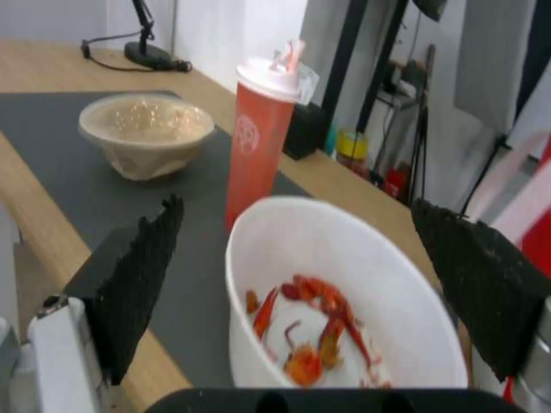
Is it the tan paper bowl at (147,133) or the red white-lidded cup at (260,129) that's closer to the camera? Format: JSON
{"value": "red white-lidded cup"}
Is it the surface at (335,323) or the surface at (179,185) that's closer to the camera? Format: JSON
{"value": "surface at (335,323)"}
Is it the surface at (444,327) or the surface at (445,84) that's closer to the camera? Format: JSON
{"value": "surface at (444,327)"}
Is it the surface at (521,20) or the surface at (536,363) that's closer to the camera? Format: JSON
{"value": "surface at (536,363)"}
